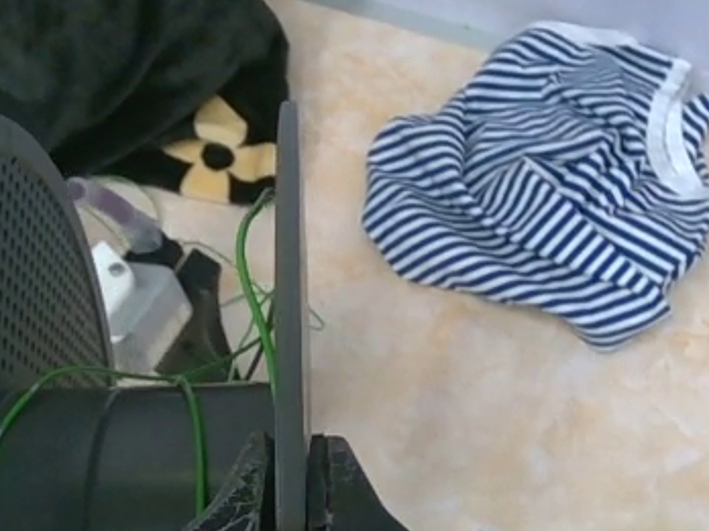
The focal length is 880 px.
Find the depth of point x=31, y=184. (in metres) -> Maybe 0.188 metres.
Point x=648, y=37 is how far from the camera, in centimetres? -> It's roughly 67.3 centimetres from the lens.
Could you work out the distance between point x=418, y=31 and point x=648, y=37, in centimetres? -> About 17.6 centimetres apart.
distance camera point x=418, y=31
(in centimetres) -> I'd say 72.4 centimetres.
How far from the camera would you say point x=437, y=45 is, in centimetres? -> 70.7 centimetres or so.
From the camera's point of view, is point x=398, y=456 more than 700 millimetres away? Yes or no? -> no
